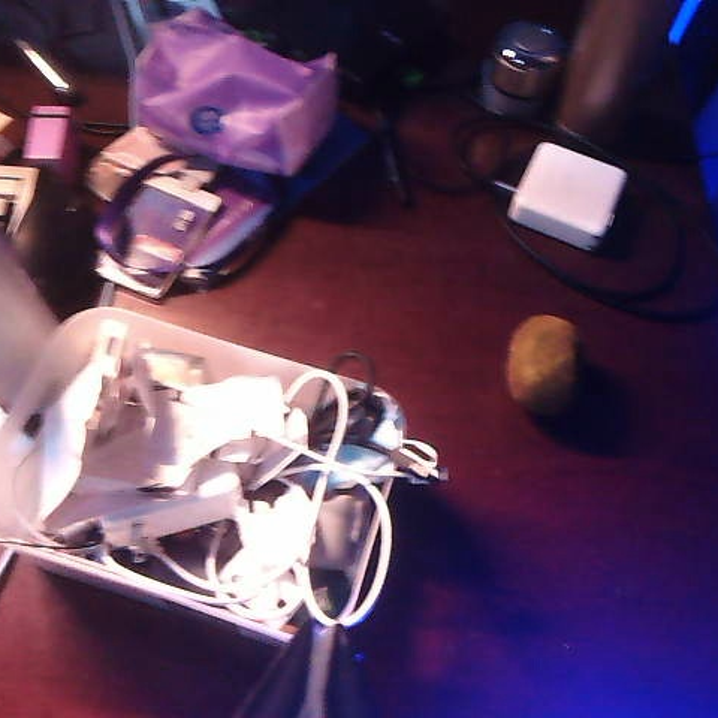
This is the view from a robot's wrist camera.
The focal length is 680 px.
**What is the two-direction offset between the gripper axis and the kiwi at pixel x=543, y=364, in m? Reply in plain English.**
The alignment correction needed for the kiwi at pixel x=543, y=364 in the gripper frame is 0.113 m right and 0.149 m down.

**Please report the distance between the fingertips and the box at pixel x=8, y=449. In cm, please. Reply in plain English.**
The distance separating the box at pixel x=8, y=449 from the fingertips is 37.0 cm.

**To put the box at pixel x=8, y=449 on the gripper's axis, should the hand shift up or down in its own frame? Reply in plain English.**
To aim directly at the box at pixel x=8, y=449, the end effector must shift, in its own frame, down.

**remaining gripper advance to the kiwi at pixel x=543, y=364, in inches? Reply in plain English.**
Along where the gripper points, the separation between its tips and the kiwi at pixel x=543, y=364 is 13.5 in.

